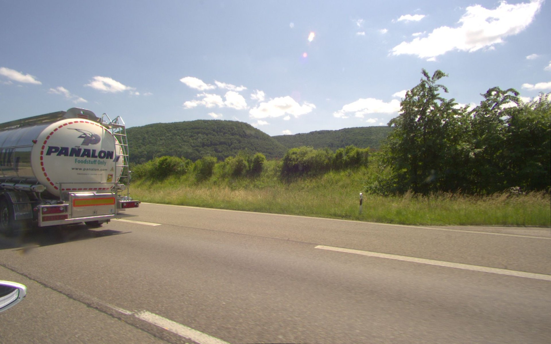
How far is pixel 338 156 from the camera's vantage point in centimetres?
3042

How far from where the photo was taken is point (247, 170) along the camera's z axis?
116 ft

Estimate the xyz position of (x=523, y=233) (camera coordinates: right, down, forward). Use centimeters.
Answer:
(779, 170, 888)

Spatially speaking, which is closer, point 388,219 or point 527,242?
point 527,242

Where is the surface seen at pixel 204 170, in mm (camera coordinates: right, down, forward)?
(-10095, -863, 40033)

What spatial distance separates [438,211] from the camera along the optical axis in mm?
11665

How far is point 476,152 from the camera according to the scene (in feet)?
50.0

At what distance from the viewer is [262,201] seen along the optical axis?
14.9 meters

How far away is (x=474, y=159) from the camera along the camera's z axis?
15960mm

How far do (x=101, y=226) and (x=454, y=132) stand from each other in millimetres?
20131

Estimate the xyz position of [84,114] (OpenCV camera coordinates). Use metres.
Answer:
(-5.16, -1.64, 7.61)

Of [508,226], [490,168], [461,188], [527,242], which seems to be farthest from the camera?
[461,188]

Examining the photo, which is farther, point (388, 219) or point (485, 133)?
point (485, 133)

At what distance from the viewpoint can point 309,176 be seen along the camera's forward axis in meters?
30.5

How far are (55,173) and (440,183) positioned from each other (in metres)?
20.1

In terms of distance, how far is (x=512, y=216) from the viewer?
10.9 meters

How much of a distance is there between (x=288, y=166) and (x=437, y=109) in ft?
57.4

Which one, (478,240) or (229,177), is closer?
(478,240)

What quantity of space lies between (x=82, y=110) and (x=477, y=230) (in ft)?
40.7

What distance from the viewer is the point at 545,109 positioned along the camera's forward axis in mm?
15629

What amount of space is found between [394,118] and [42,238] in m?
18.3

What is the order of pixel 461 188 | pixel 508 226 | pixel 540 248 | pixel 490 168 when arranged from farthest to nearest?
pixel 461 188
pixel 490 168
pixel 508 226
pixel 540 248

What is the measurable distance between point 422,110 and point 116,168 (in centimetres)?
1802
